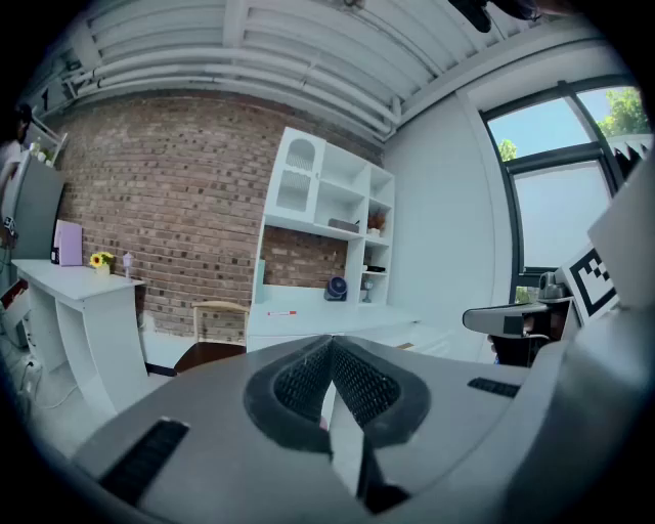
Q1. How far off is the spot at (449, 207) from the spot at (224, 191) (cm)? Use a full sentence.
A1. The real-world distance between the spot at (224, 191) and the spot at (449, 207) is approximately 164.8 cm.

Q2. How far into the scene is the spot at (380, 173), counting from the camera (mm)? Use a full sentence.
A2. The camera is separated from the spot at (380, 173) by 1228 mm.

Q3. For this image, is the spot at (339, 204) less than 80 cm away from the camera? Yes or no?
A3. No

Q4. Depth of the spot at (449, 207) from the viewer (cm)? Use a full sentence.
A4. From the viewpoint of this photo, the spot at (449, 207) is 92.5 cm away.

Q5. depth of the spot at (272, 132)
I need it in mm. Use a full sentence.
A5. In this image, the depth of the spot at (272, 132) is roughly 1083 mm.

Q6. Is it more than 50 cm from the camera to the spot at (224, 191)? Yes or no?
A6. Yes

